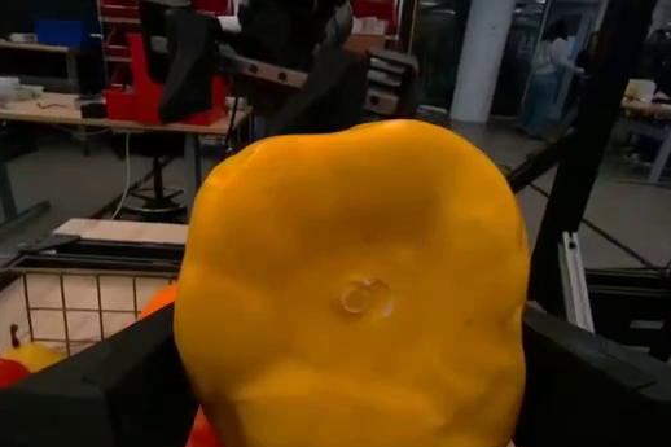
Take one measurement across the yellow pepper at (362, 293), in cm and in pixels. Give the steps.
Physical span ≈ 6.2 cm
Edge pixels: (179, 293), (525, 293)
Span in pixels = 525 − 179 = 346 px
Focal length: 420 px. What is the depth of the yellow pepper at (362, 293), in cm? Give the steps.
Distance from the camera = focal length × physical span ÷ span in pixels = 420 × 6.2 ÷ 346 = 7.5 cm
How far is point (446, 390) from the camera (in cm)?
7.3
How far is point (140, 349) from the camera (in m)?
0.07
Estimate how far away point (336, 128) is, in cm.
26.0
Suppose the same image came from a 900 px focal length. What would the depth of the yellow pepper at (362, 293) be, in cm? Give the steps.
Distance from the camera = focal length × physical span ÷ span in pixels = 900 × 6.2 ÷ 346 = 16.1 cm
